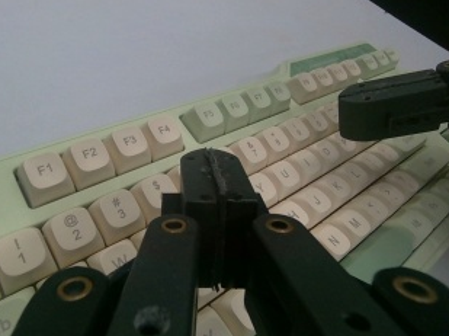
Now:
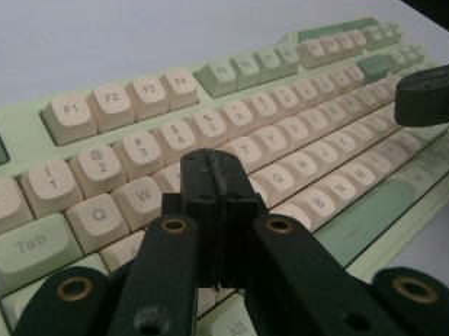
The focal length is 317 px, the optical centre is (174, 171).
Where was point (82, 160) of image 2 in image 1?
[54, 228]
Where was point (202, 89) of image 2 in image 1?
[188, 133]
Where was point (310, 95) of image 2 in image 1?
[301, 135]
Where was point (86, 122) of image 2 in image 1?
[61, 183]
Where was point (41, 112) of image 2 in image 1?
[15, 170]
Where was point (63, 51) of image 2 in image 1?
[48, 89]
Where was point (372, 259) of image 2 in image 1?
hidden
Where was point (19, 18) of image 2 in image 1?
[4, 54]
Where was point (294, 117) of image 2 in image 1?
[284, 161]
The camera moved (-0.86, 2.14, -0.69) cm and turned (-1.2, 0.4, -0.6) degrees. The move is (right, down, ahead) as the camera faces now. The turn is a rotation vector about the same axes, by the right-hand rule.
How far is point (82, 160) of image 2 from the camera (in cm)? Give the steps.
Match in image 1: (54, 228)
Lens distortion: small
Without the rotation = (54, 228) rotated by (1.2, -0.4, 0.6) degrees = (51, 220)
Parallax in y = 220 - 160 = 60 px
Pixels from centre = 220 - 171 = 49 px
Depth = (focal length × move down - pixels from centre × move ahead) / parallax = (317 × 2.14 - 49 × (-0.69)) / 60 = (678.38 - (-33.81)) / 60 = 712.19 / 60 = 11.9 cm
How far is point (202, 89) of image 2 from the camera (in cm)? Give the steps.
Match in image 1: (188, 133)
Lens distortion: small
Without the rotation = (188, 133) rotated by (1.2, -0.4, 0.6) degrees = (186, 126)
Parallax in y = 126 - 89 = 37 px
Pixels from centre = 126 - 171 = -45 px
Depth = (focal length × move down - pixels from centre × move ahead) / parallax = (317 × 2.14 - (-45) × (-0.69)) / 37 = (678.38 - 31.05) / 37 = 647.33 / 37 = 17.5 cm
